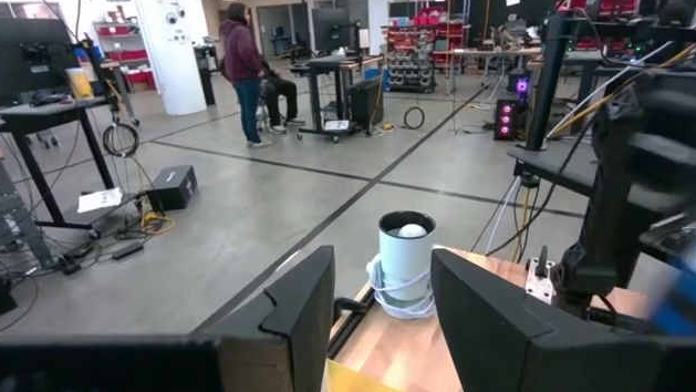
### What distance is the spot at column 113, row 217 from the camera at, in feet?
around 9.6 ft

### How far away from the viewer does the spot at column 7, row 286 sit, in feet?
around 6.8 ft

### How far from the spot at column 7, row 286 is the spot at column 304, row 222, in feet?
around 5.9 ft

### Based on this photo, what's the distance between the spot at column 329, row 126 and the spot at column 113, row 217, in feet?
around 8.1 ft

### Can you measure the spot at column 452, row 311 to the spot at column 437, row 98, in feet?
around 19.7 ft

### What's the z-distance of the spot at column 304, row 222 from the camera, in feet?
around 8.9 ft

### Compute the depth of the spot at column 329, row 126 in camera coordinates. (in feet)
around 14.5 ft

